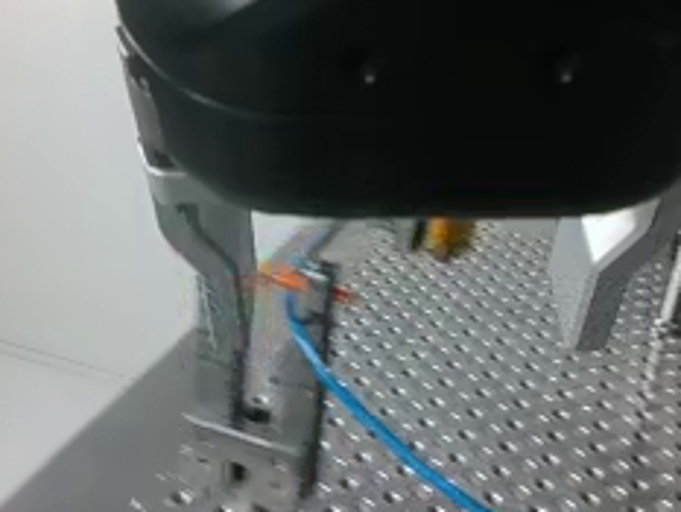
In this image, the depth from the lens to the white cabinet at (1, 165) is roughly 152.3 cm.
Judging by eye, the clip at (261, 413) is 21.7 cm from the camera.
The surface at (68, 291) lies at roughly 159.3 cm from the camera.
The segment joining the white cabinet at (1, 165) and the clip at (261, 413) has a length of 143.4 cm.
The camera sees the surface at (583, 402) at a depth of 46.7 cm.
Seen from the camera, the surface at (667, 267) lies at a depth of 63.3 cm.
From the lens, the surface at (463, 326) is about 52.9 cm away.
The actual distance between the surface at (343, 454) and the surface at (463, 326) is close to 15.0 cm.
